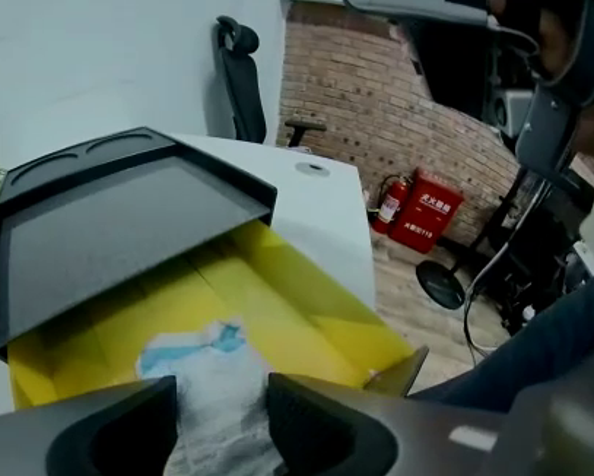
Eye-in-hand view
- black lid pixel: (113, 213)
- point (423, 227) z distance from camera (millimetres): 1641
